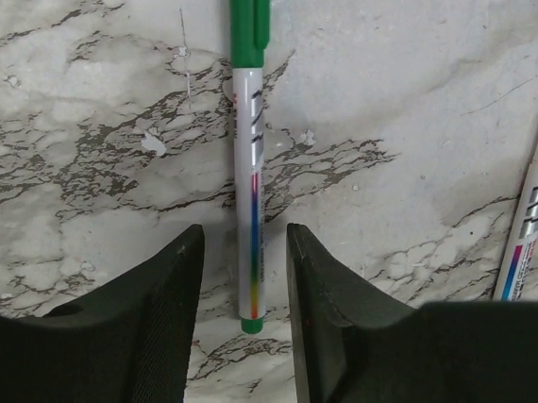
<question>what sideways move puts the gripper in line with the orange-tipped pen @ (533, 205)? Use cm.</question>
<answer>right by 12.9</answer>
<question>find the forward offset of the orange-tipped pen @ (533, 205) from the fingertips along the approach axis
Use cm. Just the number.</question>
<answer>2.7</answer>
<question>From this vantage point, how far off is the green-capped pen @ (248, 186)? Use cm. Just the number.</question>
<answer>14.8</answer>
